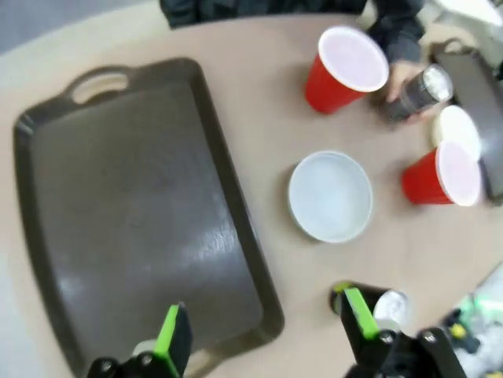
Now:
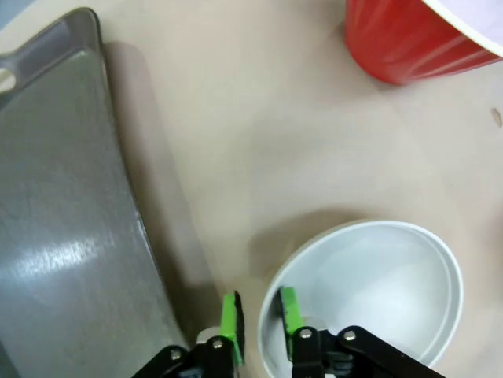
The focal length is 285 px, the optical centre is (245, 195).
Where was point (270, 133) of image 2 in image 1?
[254, 121]
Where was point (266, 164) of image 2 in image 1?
[253, 133]
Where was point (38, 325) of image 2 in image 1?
[114, 238]
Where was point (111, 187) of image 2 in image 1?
[184, 142]
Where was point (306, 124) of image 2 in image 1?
[268, 118]
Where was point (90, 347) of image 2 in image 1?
[156, 245]
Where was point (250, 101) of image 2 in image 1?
[245, 108]
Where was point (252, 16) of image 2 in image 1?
[244, 75]
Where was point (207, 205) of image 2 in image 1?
[230, 150]
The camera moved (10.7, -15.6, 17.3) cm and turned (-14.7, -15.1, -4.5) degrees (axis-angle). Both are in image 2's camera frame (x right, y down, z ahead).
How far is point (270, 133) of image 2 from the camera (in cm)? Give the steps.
Match in image 1: (254, 121)
Lens distortion: small
Corrected for the turn = (254, 121) rotated by (14.7, 15.1, 4.5) degrees = (348, 33)
Shift in y = 33 - 133 = -100 px
Pixels from centre = 33 - 195 = -162 px
Depth = (focal length × move down - pixels from centre × move ahead) / shift = (285 × (-15.6) - (-162) × 17.3) / (-100) = (-4446 - (-2802.6)) / (-100) = -1643.4 / (-100) = 16.4 cm
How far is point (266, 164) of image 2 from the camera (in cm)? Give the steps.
Match in image 1: (253, 133)
Lens distortion: small
Corrected for the turn = (253, 133) rotated by (14.7, 15.1, 4.5) degrees = (345, 48)
Shift in y = 48 - 164 = -116 px
Pixels from centre = 48 - 195 = -147 px
Depth = (focal length × move down - pixels from centre × move ahead) / shift = (285 × (-15.6) - (-147) × 17.3) / (-116) = (-4446 - (-2543.1)) / (-116) = -1902.9 / (-116) = 16.4 cm
